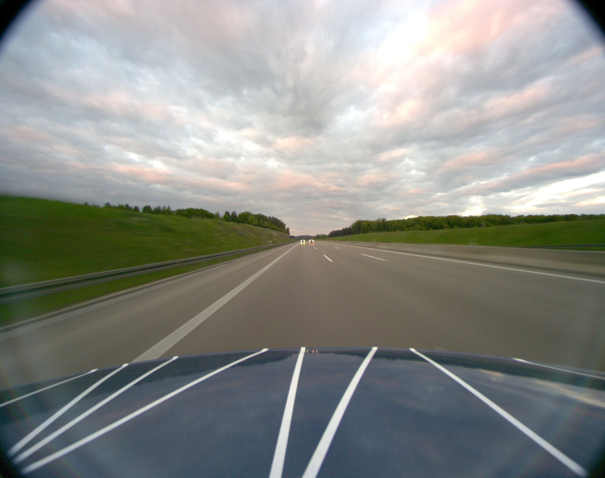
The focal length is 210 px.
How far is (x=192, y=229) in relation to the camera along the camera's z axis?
22.9m

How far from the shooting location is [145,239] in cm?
1411

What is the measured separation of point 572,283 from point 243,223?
56.4 meters

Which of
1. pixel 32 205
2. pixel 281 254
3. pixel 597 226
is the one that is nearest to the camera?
pixel 32 205

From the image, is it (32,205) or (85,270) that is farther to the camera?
(32,205)

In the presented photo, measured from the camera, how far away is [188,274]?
10362mm

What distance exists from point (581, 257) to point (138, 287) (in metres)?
16.3

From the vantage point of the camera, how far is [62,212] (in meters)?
11.4

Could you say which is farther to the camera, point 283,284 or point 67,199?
point 67,199

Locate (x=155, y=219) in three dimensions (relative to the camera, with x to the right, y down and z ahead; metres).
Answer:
(-13.42, -2.03, 19.24)

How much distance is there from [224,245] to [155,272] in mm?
17559

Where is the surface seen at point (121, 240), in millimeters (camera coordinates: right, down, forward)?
(-10637, -17, 12382)

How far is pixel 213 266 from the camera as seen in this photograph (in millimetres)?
13555

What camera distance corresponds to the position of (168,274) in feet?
31.4

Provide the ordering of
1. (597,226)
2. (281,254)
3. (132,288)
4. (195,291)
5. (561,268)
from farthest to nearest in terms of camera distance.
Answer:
1. (597,226)
2. (281,254)
3. (561,268)
4. (132,288)
5. (195,291)

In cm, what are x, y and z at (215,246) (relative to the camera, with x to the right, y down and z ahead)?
(-944, 54, 2266)

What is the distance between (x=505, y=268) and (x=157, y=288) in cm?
1511

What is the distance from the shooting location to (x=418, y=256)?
16.8m

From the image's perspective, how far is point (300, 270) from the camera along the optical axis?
11.3 metres

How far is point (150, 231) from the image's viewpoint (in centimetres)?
1625

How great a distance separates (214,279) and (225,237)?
829 inches

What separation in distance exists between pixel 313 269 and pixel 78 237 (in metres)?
11.6

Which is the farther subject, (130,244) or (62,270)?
(130,244)
